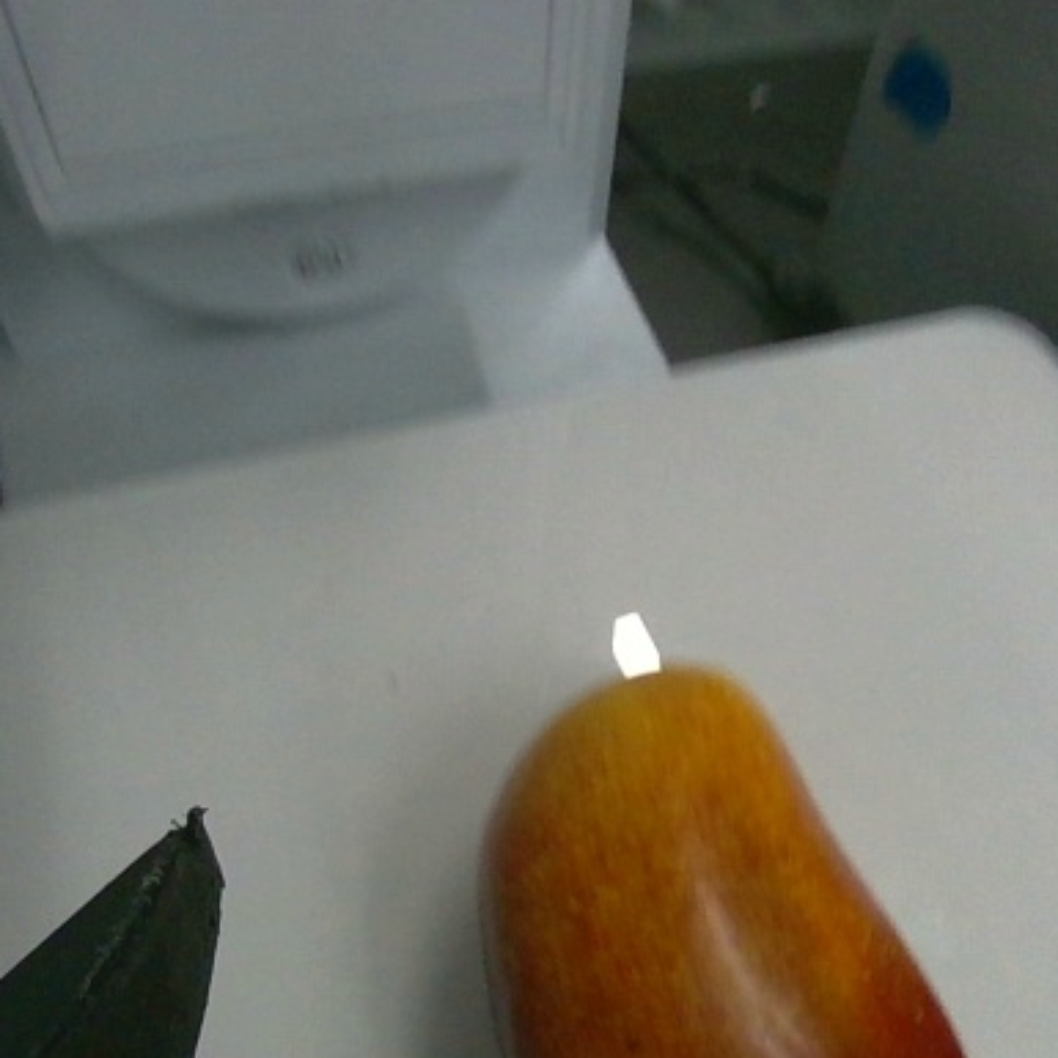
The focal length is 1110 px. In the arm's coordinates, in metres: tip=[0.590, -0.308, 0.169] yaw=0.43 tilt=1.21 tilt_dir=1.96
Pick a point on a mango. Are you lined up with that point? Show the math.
Mango: pixel (737, 1015)
Where the gripper would land, going straight down: (618, 1035)
Offset right in the picture ≈ 0.015 m
Offset up in the picture ≈ 0.002 m
Picture right, in the arm's axes = (cos(yaw), sin(yaw)) = (cos(0.43), sin(0.43)) = (0.909, 0.417)
Picture up, in the arm's axes = (-sin(yaw), cos(yaw)) = (-0.417, 0.909)
Move = offset right × picture right + offset up × picture up = 0.015 × (0.909, 0.417) + 0.002 × (-0.417, 0.909) = (0.013, 0.008) m
New position = tip + move = (0.590, -0.308) + (0.013, 0.008) = (0.603, -0.300) m
Distance to move = √(0.013² + 0.008²) = 0.015 m
Lined up (within 0.02 m)? 0.015 < 0.02, so yes
